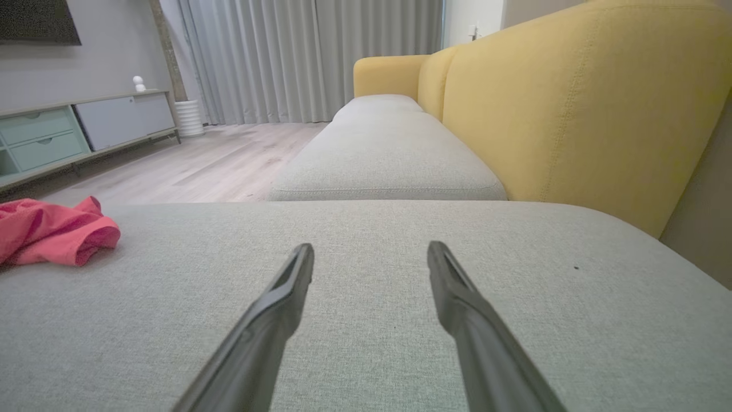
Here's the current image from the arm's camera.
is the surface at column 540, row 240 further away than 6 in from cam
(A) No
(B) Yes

(B)

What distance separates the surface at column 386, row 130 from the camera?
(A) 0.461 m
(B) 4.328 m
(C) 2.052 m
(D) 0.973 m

(D)

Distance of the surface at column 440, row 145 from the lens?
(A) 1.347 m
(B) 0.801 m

(B)

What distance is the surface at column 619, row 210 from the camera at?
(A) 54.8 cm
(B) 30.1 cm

(A)

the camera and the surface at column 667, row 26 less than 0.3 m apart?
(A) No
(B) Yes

(A)

